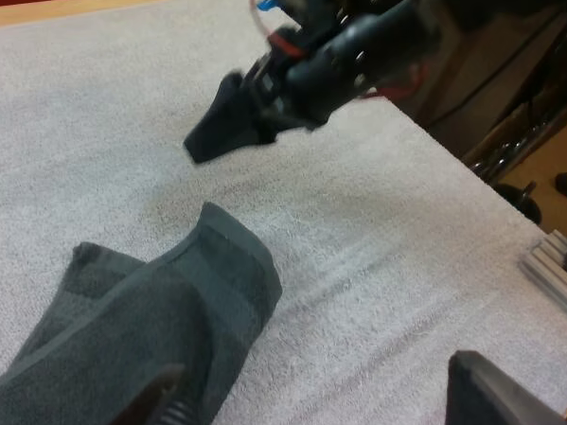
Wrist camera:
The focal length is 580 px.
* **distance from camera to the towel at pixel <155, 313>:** 35.4 centimeters
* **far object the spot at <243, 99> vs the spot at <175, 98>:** the spot at <175, 98>
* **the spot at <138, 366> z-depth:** 33.1 centimeters
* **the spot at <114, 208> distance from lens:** 41.0 centimeters
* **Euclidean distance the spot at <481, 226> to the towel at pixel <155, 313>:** 29.5 centimeters
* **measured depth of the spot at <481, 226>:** 50.2 centimeters
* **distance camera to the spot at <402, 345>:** 39.6 centimeters
